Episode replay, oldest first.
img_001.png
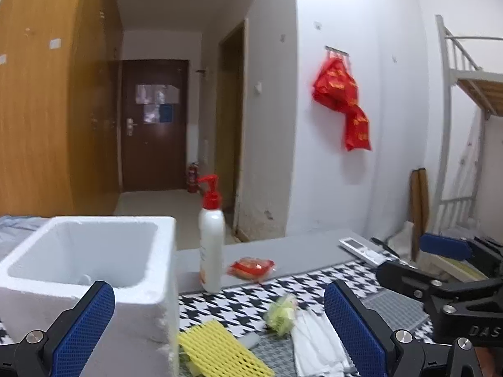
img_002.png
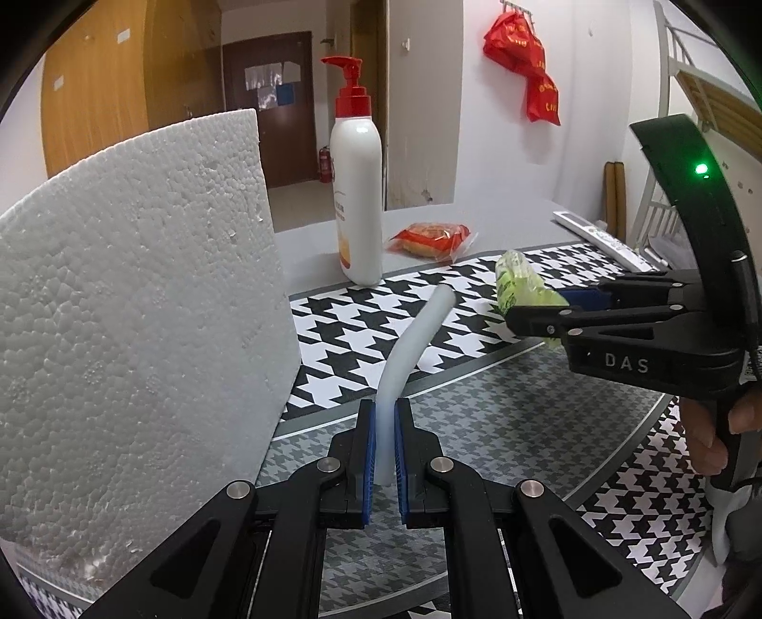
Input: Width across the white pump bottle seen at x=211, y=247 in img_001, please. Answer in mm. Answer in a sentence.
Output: The width across the white pump bottle seen at x=211, y=247 in img_001 works out to 39 millimeters.
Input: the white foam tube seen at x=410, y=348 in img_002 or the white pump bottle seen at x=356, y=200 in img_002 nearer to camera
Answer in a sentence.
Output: Between the white foam tube seen at x=410, y=348 in img_002 and the white pump bottle seen at x=356, y=200 in img_002, the one more in the foreground is the white foam tube.
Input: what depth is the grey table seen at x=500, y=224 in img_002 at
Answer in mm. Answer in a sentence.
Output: Looking through the camera, the grey table seen at x=500, y=224 in img_002 is about 377 millimeters away.
